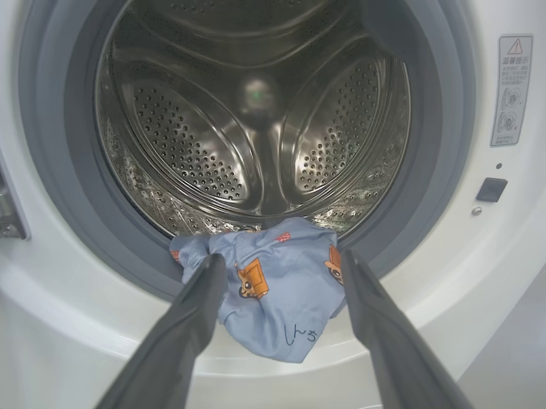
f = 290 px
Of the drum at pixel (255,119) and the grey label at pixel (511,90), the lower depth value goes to the grey label.
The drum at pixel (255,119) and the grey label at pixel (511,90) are 41.1cm apart.
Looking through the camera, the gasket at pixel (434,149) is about 24.2cm away.
